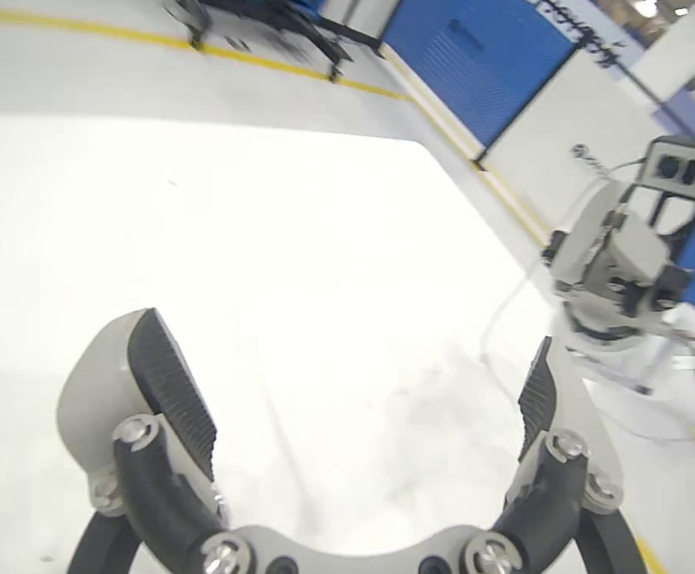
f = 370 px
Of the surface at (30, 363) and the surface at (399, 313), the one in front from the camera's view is the surface at (30, 363).
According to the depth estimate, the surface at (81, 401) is 8.3 cm from the camera.
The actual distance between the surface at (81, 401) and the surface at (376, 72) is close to 370.9 cm.
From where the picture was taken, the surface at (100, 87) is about 142.7 cm away.
